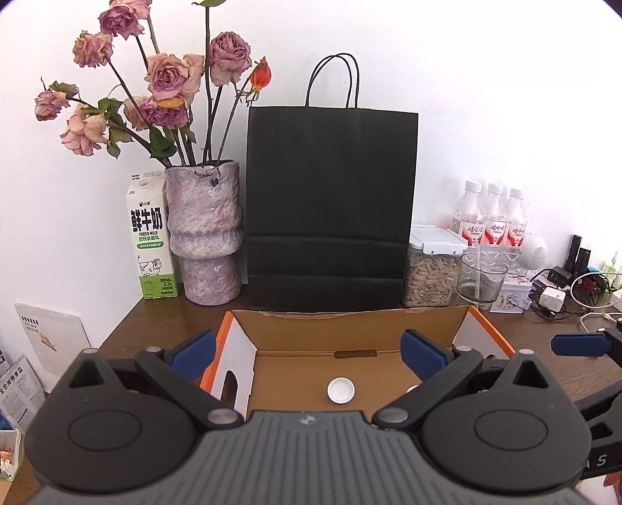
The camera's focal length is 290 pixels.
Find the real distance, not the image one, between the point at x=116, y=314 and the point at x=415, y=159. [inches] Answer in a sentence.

Taking depth into account, the point at x=116, y=314 and the point at x=415, y=159 are 30.1 in apart.

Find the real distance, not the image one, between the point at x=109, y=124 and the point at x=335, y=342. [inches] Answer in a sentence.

Taking depth into account, the point at x=109, y=124 and the point at x=335, y=342 are 17.4 in apart.

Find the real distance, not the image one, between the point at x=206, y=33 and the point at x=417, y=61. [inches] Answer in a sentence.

Taking depth into account, the point at x=206, y=33 and the point at x=417, y=61 are 15.0 in apart.

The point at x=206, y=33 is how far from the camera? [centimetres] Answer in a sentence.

The point at x=206, y=33 is at a depth of 24.7 cm.

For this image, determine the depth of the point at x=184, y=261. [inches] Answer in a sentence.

The depth of the point at x=184, y=261 is 18.3 in.

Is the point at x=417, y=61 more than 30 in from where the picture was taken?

No

